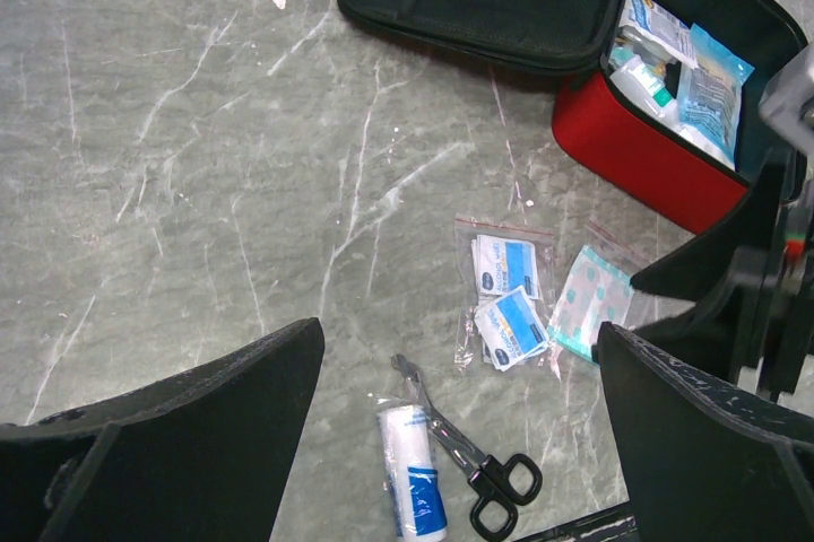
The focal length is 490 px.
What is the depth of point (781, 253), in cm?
18.9
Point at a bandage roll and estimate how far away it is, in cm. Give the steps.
Location: (417, 510)
Edge pixels: (387, 479), (436, 471)
Apparent size = √((436 − 387)² + (479 − 471)²) = 50 px
Actual size ≈ 3.1 cm
Distance = focal length × actual size ÷ apparent size = 490 × 3.1 ÷ 50 = 30.4 cm
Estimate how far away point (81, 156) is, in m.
0.304
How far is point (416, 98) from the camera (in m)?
0.411
